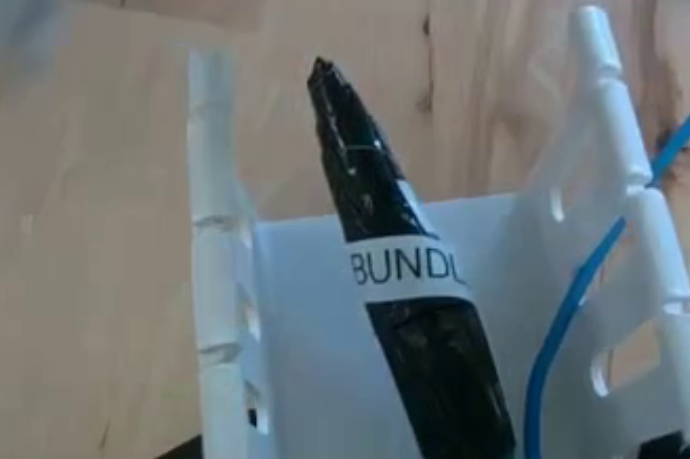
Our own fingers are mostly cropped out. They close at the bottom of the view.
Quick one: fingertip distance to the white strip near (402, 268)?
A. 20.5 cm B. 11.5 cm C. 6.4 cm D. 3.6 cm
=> D. 3.6 cm
